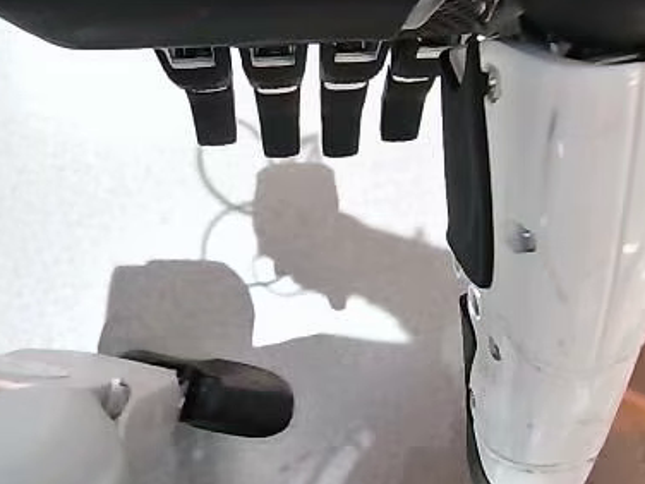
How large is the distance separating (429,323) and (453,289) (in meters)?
0.045

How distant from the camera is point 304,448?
56.3 centimetres

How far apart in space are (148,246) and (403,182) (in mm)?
278

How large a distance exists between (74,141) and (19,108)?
0.068 metres

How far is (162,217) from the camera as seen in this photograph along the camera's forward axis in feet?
1.880

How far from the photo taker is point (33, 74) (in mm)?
575

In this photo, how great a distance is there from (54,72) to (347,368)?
437mm

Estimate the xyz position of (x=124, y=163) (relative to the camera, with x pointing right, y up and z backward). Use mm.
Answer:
(-208, 82, -575)

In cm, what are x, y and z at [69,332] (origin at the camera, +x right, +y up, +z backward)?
(-24.9, -8.8, -55.4)

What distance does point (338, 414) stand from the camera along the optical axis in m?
0.569

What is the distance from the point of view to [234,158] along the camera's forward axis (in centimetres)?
58.8

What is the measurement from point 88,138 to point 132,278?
15.6cm

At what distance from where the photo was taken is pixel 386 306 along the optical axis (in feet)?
1.930

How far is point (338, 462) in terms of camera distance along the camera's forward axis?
1.851 ft

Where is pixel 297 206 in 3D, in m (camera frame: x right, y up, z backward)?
(-0.027, 0.038, -0.590)

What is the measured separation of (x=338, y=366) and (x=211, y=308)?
140 millimetres

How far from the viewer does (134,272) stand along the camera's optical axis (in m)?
0.565

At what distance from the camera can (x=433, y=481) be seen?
1.873 feet
